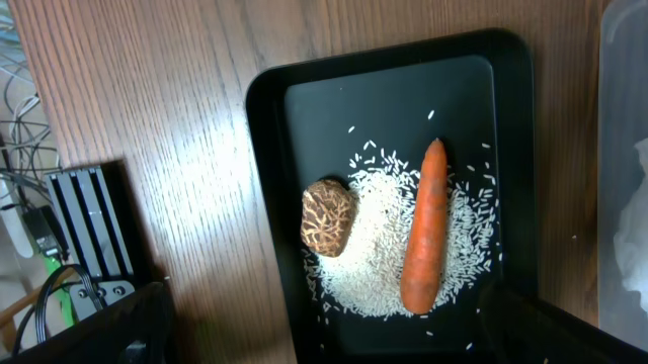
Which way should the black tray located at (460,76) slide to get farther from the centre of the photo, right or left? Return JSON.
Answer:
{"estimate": "right"}
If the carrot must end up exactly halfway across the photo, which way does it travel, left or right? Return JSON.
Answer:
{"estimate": "left"}
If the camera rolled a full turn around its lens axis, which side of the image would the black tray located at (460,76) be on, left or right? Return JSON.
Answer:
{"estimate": "right"}
